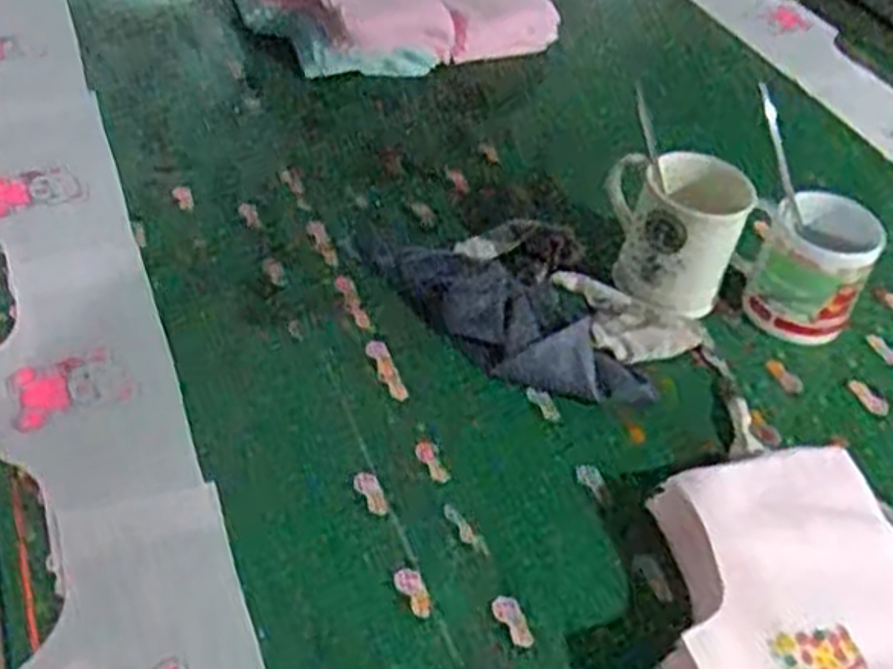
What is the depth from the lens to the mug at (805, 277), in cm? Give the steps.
Opposite edges: (838, 194), (788, 342)
Physical span across the line of sight ≈ 12.8 cm
Span in the image = √((838 - 788)² + (342 - 194)²) = 156 px
Focal length ≈ 1030 px
Distance = focal length · physical span / span in the image = 1030 · 12.8 / 156 = 84.5 cm
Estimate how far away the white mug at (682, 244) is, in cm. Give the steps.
Opposite edges: (681, 150), (681, 316)
Physical span across the line of sight ≈ 13.9 cm
Span in the image = 316 - 150 = 166 px
Distance = focal length · physical span / span in the image = 1030 · 13.9 / 166 = 86.2 cm
